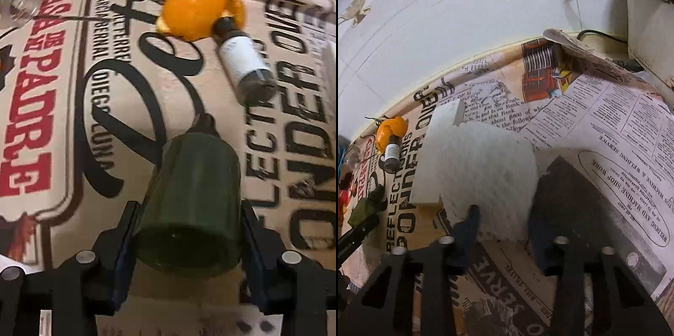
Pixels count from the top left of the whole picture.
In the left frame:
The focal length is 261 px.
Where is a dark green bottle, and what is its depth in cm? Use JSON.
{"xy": [190, 199], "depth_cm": 9.4}
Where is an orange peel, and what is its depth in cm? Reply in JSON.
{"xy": [198, 8], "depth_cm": 18.5}
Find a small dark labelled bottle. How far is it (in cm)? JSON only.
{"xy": [245, 61], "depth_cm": 16.7}
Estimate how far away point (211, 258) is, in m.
0.10
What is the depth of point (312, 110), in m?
0.18
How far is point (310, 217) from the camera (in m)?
0.14
